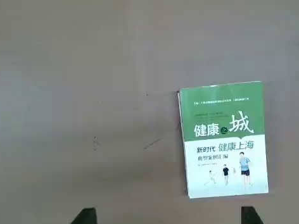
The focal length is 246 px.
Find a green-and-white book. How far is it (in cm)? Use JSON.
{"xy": [222, 139], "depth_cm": 52.1}
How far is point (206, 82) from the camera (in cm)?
55.2
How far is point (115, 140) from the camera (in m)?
0.56
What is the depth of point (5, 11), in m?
0.54
